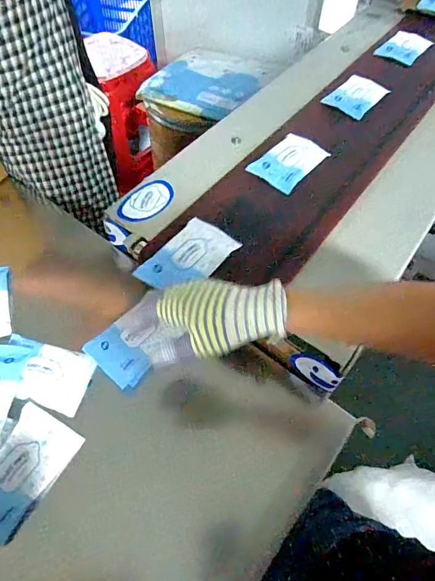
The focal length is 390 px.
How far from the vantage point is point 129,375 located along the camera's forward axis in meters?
0.539

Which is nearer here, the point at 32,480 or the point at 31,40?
the point at 32,480

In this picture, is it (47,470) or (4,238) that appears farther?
(4,238)

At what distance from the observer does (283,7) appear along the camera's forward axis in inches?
58.21

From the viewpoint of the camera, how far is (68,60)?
665 mm

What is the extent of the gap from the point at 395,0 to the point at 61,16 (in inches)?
49.44

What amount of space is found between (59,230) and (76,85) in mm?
337

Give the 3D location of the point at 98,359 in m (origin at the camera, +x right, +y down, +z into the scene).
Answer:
(-0.169, 0.098, 0.557)

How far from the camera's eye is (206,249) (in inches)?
22.12

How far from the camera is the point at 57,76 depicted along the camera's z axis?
655 mm

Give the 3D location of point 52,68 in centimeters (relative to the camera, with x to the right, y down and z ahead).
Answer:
(-27.2, -36.6, 64.7)

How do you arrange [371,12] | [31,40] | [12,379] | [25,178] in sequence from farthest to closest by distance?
[371,12] > [25,178] > [31,40] > [12,379]

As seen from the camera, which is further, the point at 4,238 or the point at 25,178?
the point at 4,238

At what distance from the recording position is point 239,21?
1.628 m

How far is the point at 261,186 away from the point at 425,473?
54.6 cm

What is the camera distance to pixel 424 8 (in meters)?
1.169

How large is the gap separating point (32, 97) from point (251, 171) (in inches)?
15.24

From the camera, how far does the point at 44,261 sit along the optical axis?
0.913 meters

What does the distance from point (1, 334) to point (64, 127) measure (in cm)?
37.6

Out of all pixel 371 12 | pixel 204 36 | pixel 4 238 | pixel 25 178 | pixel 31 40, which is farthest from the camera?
pixel 204 36

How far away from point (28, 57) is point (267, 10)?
1258mm

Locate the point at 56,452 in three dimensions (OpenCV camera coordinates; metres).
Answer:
(-0.205, 0.206, 0.499)

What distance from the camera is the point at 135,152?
193.7 centimetres
